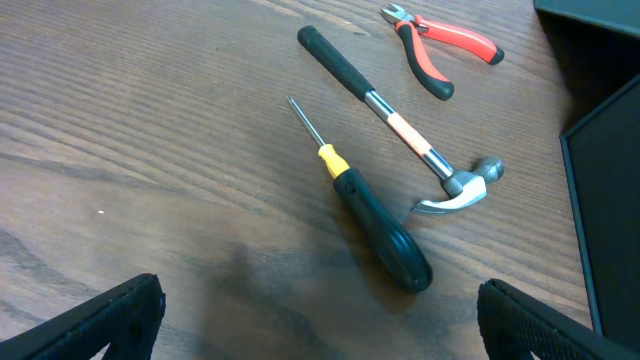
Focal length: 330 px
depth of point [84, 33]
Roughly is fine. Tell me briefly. Looks like 243 millimetres.
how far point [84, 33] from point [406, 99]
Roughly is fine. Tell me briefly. Around 248 millimetres.
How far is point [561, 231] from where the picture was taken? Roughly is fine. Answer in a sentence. The camera is 203 millimetres from point [561, 231].
